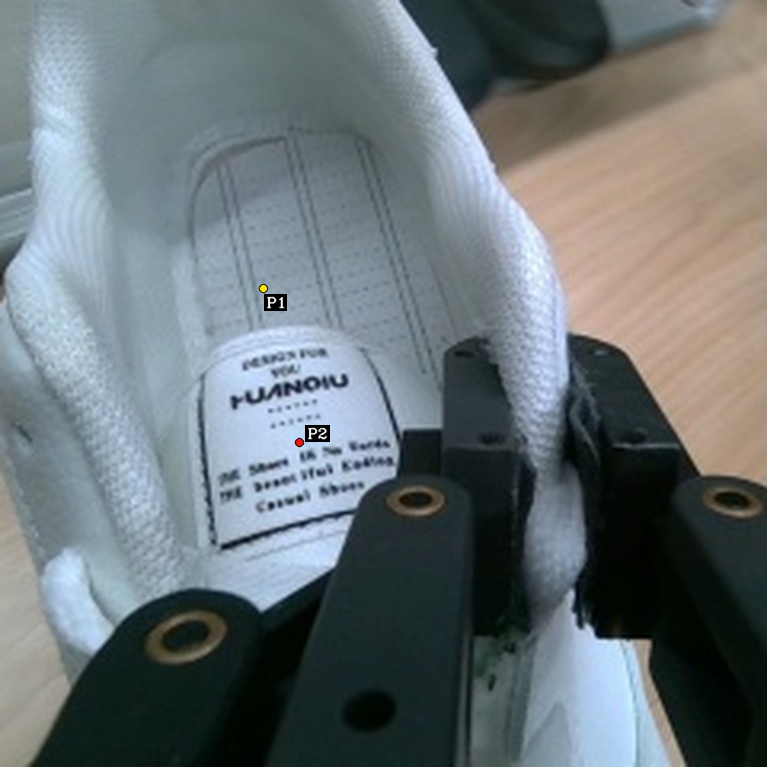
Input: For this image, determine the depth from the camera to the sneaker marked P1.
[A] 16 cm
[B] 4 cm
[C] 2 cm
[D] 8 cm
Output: [A]
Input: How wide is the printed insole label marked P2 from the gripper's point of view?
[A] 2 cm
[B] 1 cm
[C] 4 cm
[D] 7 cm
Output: [C]
